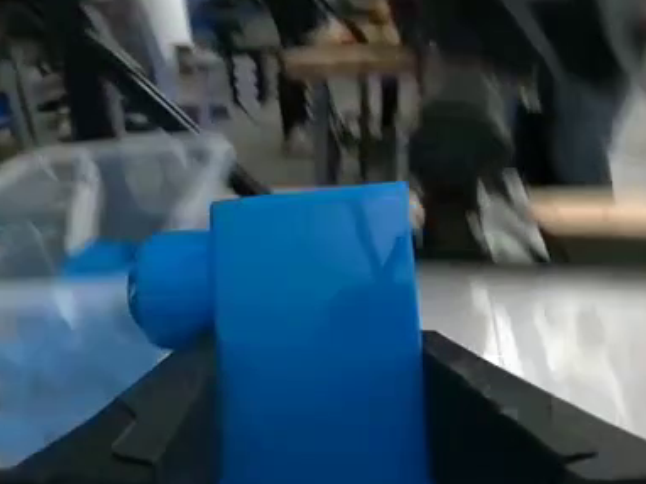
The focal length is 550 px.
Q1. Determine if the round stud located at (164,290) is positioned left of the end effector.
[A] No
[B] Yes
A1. [B]

